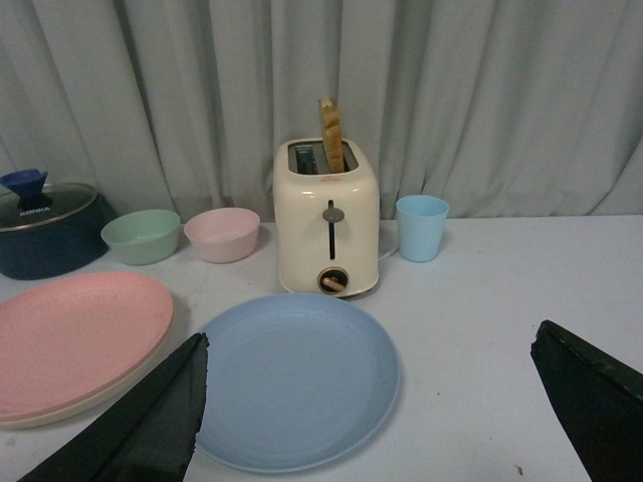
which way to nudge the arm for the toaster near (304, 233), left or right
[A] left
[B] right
A
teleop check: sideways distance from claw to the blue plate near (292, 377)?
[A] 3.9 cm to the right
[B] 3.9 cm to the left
B
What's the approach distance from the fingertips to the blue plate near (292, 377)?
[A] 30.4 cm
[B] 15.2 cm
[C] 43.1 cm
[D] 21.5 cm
D
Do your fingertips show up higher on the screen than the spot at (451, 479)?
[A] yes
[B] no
A
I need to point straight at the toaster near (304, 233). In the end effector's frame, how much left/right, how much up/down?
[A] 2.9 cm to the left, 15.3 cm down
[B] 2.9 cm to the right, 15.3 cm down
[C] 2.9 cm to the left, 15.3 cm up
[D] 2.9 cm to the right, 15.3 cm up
A
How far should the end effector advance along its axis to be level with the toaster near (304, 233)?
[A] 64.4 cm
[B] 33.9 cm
B
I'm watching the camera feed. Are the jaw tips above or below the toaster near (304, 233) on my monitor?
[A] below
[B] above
A
